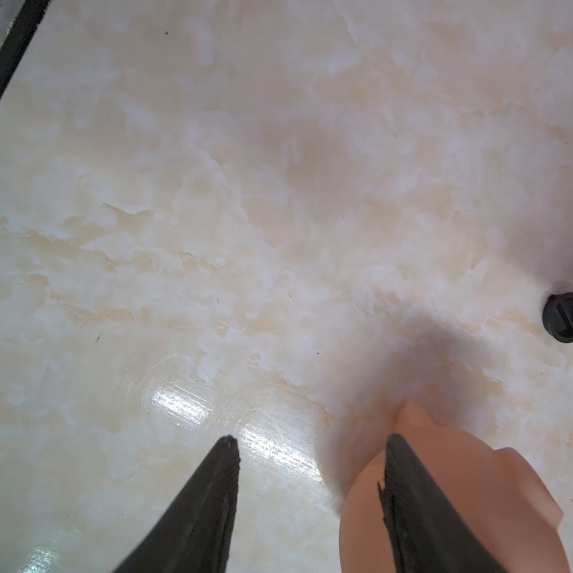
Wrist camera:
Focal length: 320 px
- Find the peach pig and give the pixel. If it isn't there, say N/A.
= column 464, row 485
